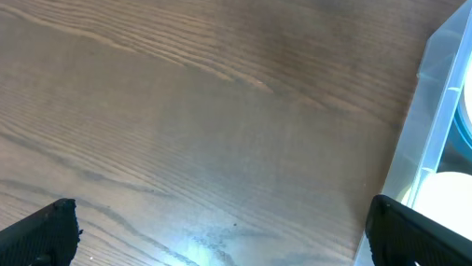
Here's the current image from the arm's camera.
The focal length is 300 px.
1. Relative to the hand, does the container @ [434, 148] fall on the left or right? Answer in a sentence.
To line up with the container @ [434, 148], the gripper must shift right.
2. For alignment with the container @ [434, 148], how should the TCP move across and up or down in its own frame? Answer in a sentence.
Move the gripper 193 millimetres to the right and 78 millimetres down.
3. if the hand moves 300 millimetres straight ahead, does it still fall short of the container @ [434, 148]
No
